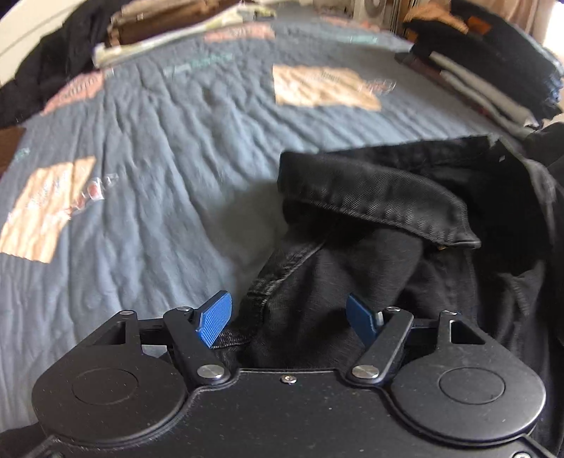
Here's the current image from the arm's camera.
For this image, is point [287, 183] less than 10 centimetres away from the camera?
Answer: Nope.
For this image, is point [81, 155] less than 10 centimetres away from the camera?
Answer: Nope.
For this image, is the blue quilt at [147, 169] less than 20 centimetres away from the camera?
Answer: Nope.
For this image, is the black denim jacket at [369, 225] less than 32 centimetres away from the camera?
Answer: Yep.
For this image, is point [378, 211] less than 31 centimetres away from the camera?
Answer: Yep.
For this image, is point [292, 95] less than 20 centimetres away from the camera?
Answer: Nope.
